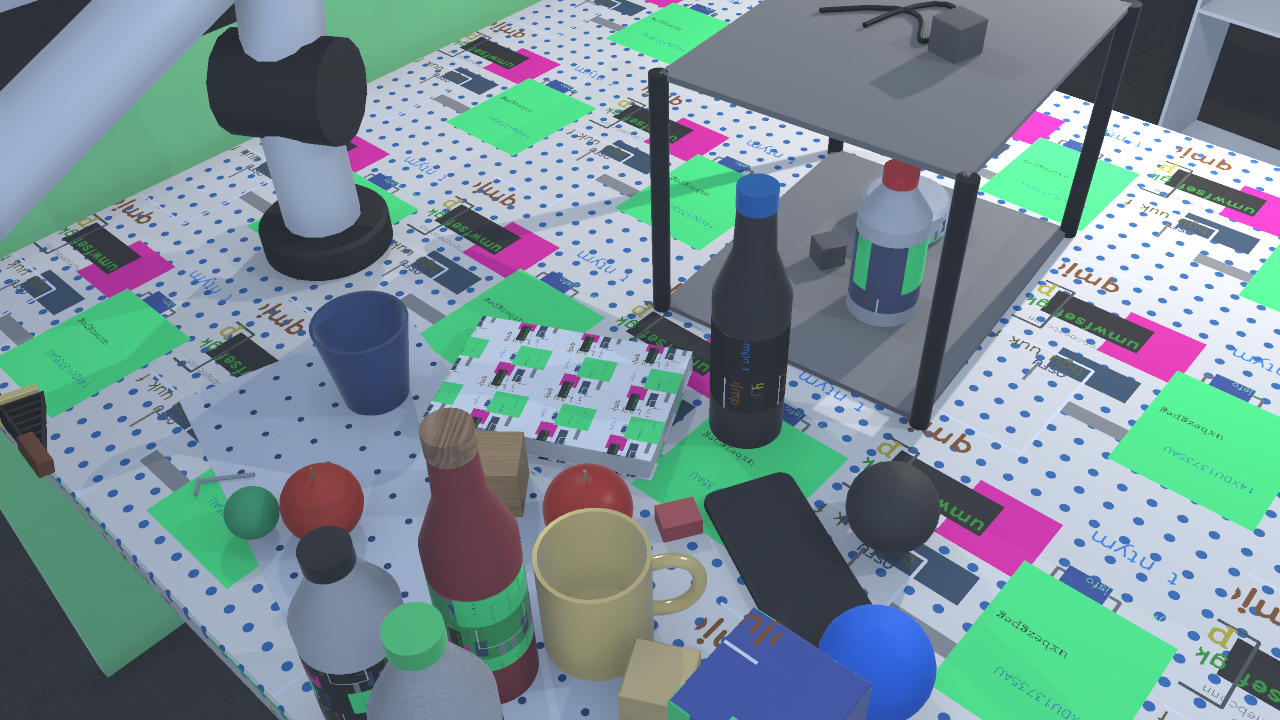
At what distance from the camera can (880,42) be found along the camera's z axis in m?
0.91

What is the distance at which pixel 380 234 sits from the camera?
3.578 ft

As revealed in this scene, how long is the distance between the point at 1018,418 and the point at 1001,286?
16.7cm

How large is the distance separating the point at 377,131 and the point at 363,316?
40.6 centimetres

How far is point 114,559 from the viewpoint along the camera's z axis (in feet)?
4.59

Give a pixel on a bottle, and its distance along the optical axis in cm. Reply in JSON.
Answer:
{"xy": [340, 621], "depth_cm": 62.2}

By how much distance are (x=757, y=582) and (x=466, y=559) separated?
0.24 m

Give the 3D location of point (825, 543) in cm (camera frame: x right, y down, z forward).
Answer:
(13.5, 13.4, 82.4)

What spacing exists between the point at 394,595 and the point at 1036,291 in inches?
26.46

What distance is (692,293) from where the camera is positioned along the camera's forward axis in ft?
3.43

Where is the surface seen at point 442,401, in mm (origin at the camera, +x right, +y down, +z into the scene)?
(-161, 34, 922)

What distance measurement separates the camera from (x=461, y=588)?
0.66 meters

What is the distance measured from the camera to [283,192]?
104.8cm

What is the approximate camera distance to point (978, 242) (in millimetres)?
1092

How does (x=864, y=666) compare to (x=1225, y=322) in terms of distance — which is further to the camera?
(x=1225, y=322)

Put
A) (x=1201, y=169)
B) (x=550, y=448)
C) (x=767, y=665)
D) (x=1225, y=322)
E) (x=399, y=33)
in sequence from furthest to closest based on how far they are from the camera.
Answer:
1. (x=399, y=33)
2. (x=1201, y=169)
3. (x=1225, y=322)
4. (x=550, y=448)
5. (x=767, y=665)

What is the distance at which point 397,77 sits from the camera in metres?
1.38

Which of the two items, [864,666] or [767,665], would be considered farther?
[864,666]
